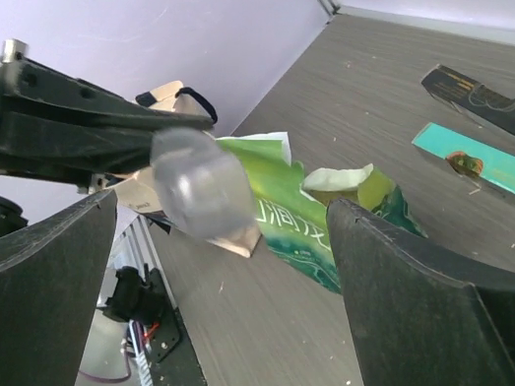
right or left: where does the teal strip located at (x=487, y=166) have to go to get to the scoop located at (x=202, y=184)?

left

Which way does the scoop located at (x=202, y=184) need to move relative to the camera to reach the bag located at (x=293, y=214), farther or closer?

farther

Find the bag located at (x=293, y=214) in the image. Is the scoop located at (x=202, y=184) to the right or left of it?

left

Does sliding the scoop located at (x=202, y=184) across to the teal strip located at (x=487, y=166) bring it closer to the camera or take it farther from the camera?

farther

